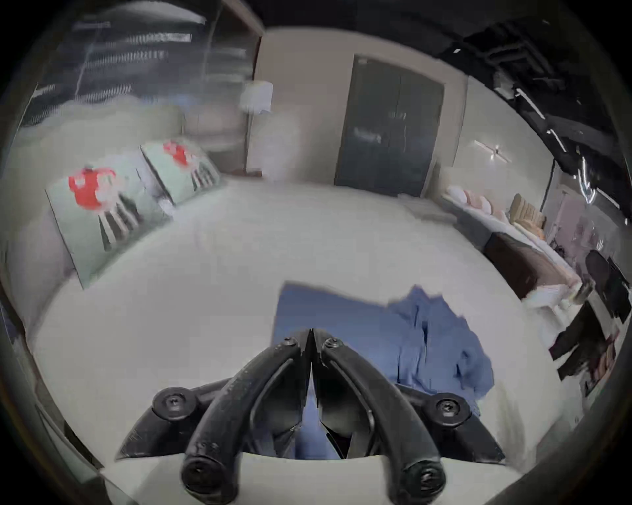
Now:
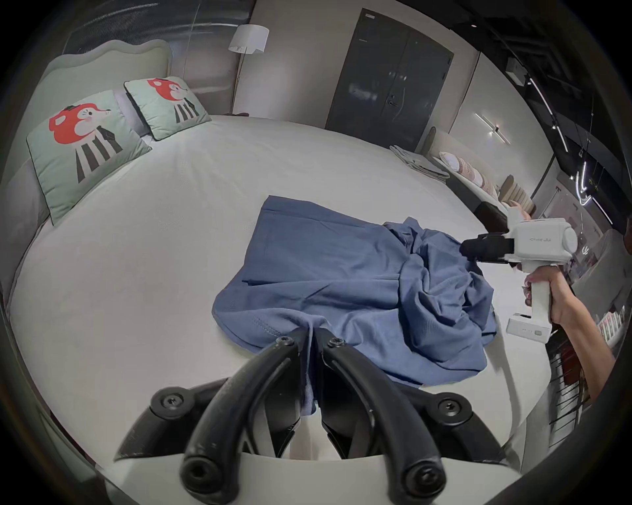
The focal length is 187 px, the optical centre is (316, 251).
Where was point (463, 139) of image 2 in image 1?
[467, 169]
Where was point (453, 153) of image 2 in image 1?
[459, 186]
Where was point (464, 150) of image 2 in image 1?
[470, 180]
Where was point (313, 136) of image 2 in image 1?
[323, 199]
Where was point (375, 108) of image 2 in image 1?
[380, 149]
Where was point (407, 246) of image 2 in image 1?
[410, 320]
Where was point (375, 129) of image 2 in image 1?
[382, 173]
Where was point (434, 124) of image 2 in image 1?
[438, 160]
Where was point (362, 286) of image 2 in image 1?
hidden
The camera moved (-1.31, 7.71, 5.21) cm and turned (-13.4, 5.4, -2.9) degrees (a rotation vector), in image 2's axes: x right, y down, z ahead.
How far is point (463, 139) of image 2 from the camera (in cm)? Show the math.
In image 1: (467, 169)
Lens distortion: too large to triangulate
Estimated depth ≈ 210.2 cm
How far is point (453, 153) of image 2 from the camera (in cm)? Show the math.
In image 1: (459, 186)
Lens distortion: too large to triangulate
Estimated depth ≈ 209.5 cm
